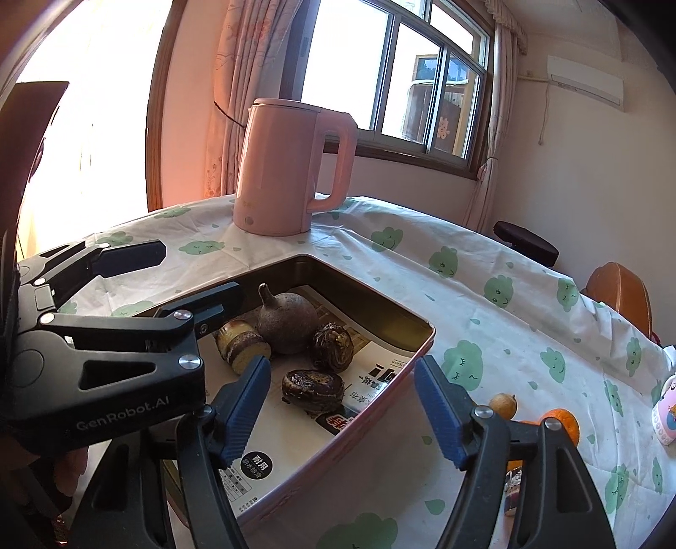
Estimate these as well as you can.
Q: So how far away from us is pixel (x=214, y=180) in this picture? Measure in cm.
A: 81.8 cm.
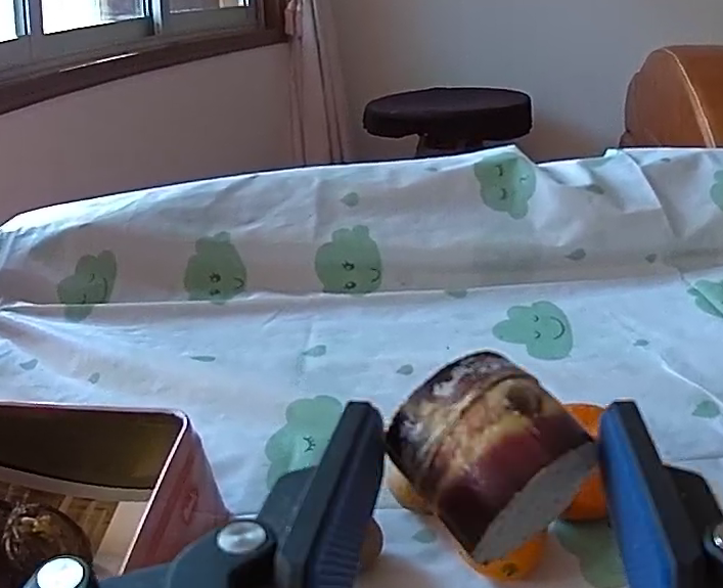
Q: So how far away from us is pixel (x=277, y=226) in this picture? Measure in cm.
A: 41.6 cm.
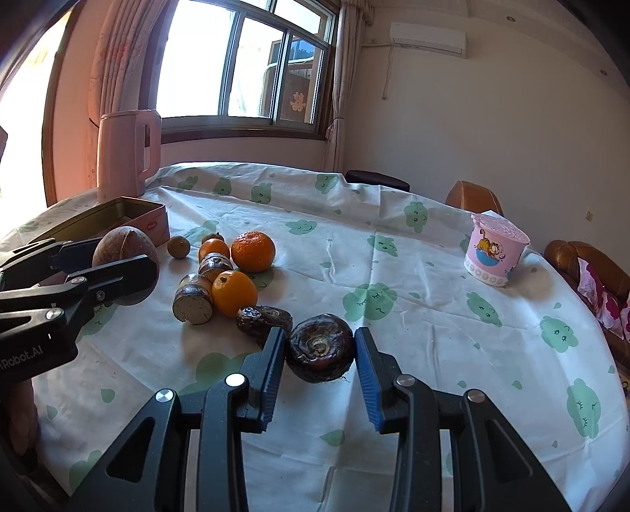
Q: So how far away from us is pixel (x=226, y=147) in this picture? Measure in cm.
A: 132.5 cm.
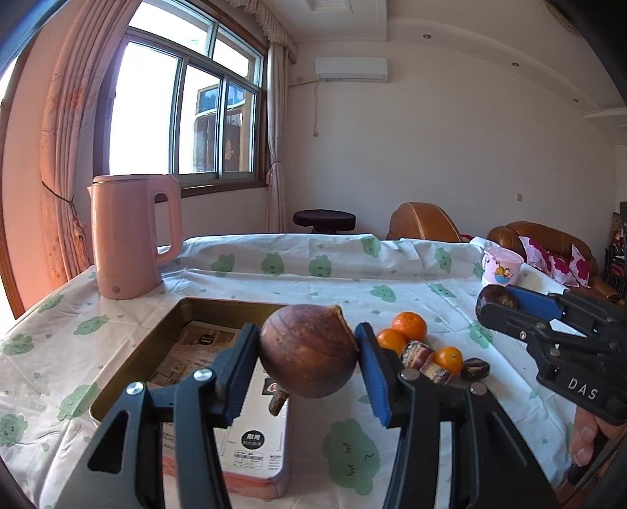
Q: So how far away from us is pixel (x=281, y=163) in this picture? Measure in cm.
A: 248.1 cm.
